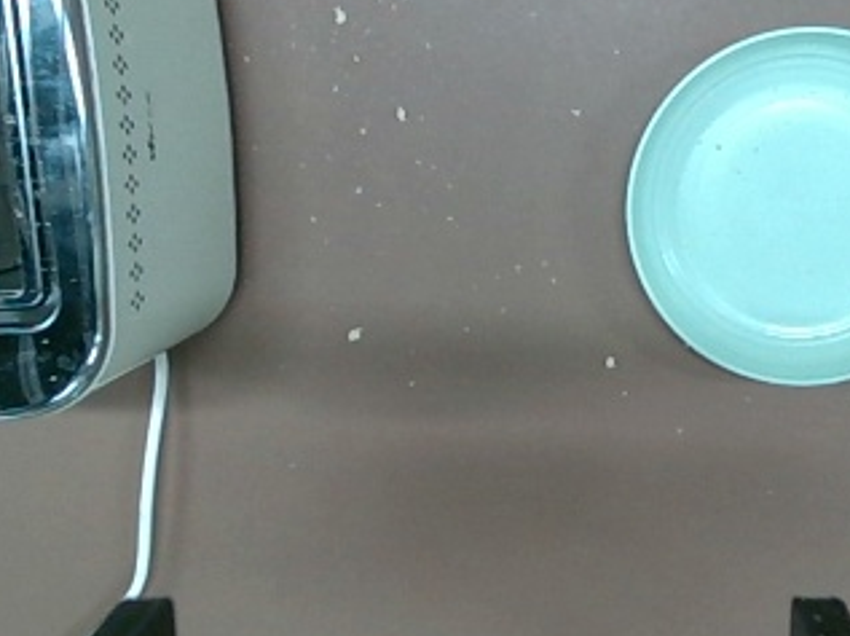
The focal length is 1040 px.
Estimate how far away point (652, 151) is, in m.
0.58
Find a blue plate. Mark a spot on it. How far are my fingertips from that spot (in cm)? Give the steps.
Where the fingertips would meet: pixel (487, 619), depth ~ 16.4 cm
Blue plate: pixel (808, 189), depth ~ 58.5 cm
Ahead = object depth - fingertip depth = 58.5 - 16.4 = 42.1 cm
Right of the fingertips ~ 15.4 cm
Down from the fingertips ~ -8.3 cm
Straight-line distance = sqrt(ahead**2 + right**2 + down**2) = sqrt(42.1**2 + 15.4**2 + (-8.3)**2) = 45.6 cm
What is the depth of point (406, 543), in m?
0.63
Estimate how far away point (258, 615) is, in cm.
64.2
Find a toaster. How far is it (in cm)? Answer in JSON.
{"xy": [36, 1], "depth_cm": 41.7}
